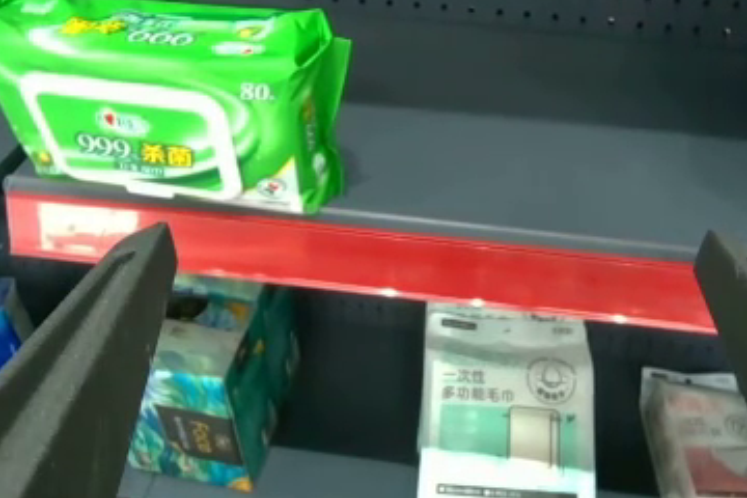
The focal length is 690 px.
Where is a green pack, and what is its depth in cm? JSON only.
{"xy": [171, 96], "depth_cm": 32.0}
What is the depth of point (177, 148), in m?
0.34
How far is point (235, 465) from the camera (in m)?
0.62
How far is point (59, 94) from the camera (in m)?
0.33
